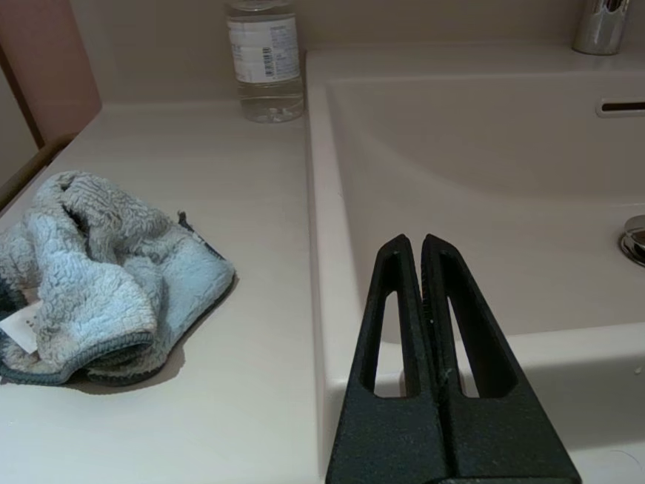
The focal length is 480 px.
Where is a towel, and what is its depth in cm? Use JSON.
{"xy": [84, 282], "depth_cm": 20.9}
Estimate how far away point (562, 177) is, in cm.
46.7
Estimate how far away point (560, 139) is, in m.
0.459
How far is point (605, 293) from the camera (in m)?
0.362
